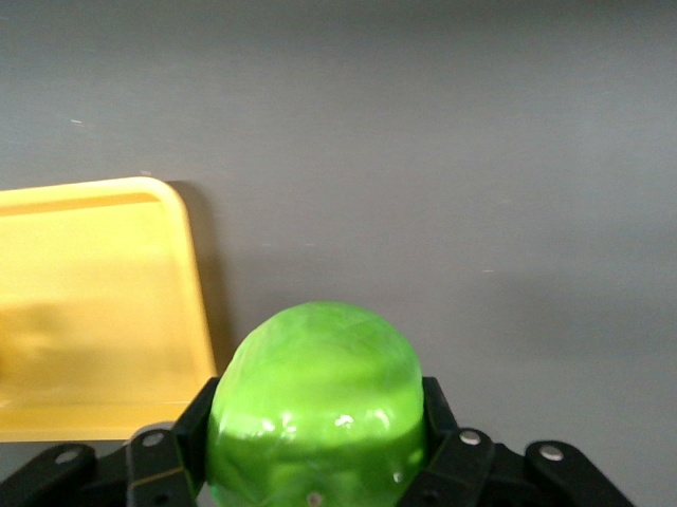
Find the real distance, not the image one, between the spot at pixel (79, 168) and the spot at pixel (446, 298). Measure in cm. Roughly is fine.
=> Estimated: 37 centimeters.
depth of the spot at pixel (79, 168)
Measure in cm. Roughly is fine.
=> Somewhere near 39 centimeters.
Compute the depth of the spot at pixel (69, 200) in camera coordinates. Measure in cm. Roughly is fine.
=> Roughly 37 centimeters.
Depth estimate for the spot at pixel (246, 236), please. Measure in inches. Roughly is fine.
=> Around 15 inches.
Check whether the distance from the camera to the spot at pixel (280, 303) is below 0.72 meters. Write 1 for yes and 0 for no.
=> 1
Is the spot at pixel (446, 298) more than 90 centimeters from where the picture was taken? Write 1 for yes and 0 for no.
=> 0
